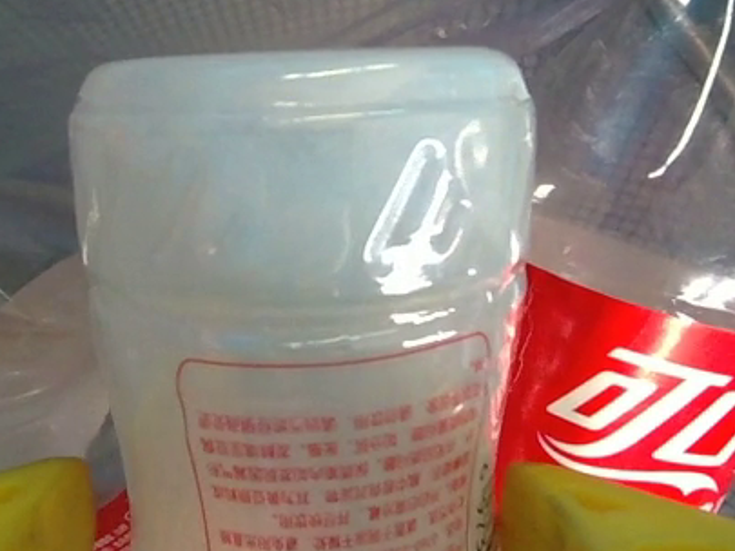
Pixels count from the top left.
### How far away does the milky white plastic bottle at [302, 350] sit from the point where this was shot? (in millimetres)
73 millimetres.

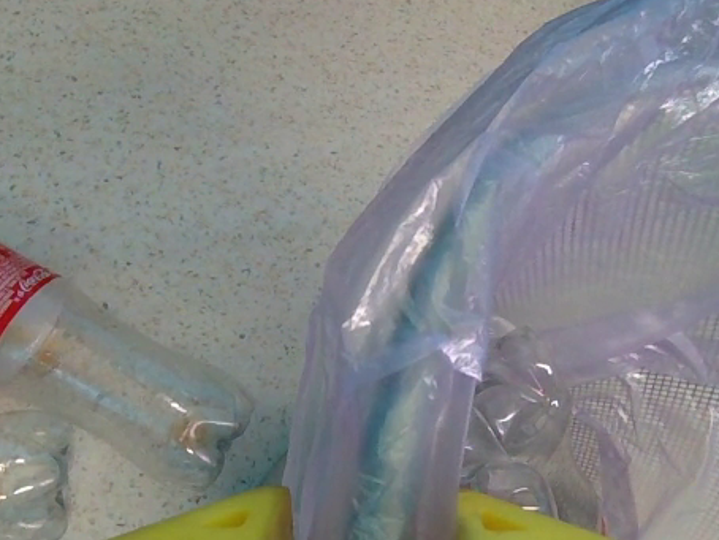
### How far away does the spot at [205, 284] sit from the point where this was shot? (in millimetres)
376 millimetres.

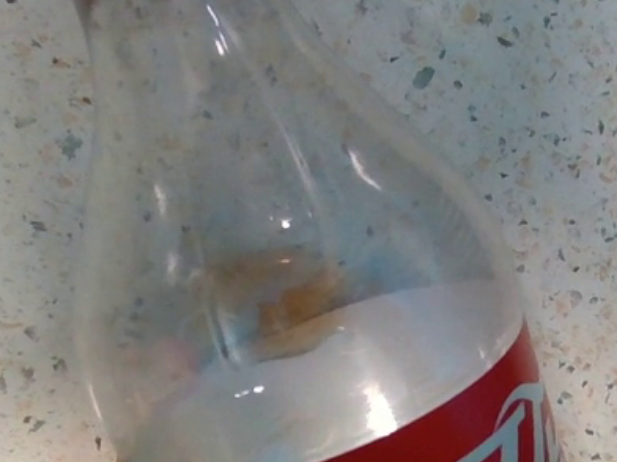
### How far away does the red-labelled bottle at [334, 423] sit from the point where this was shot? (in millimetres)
69 millimetres.

